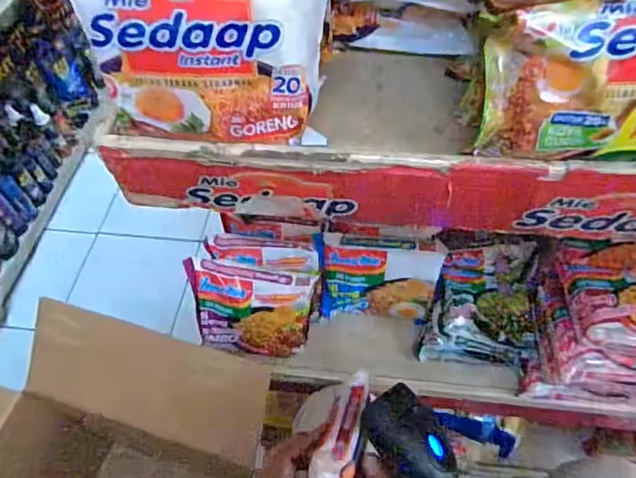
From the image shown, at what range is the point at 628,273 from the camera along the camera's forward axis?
58.3cm

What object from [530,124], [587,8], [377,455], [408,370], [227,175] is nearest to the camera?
[587,8]

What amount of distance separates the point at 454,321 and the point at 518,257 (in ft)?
0.413

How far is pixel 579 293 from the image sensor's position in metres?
0.563

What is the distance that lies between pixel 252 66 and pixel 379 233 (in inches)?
15.12

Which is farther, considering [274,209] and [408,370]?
[408,370]

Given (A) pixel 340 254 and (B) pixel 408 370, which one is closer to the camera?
(A) pixel 340 254

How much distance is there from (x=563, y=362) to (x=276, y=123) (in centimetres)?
41.9

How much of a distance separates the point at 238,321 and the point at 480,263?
0.314 m

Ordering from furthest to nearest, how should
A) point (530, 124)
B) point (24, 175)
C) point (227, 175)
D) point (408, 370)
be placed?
point (24, 175)
point (408, 370)
point (227, 175)
point (530, 124)

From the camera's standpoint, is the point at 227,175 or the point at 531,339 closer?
the point at 227,175

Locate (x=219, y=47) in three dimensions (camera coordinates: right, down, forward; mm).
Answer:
(-56, -108, 292)

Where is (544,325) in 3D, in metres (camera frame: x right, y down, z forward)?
(0.265, 0.101, 0.603)

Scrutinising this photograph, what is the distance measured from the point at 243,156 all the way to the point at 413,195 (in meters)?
0.345

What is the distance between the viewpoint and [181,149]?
337mm

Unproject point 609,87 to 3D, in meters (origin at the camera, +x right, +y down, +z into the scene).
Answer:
(0.156, -0.081, 0.275)

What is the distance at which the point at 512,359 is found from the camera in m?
0.630

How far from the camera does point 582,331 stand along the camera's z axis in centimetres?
53.9

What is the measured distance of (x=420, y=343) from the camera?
66.4 centimetres

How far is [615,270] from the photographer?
0.586 meters

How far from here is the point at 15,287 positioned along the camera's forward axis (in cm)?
130.9

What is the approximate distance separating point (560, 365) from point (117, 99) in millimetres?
503

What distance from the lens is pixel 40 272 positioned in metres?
1.355
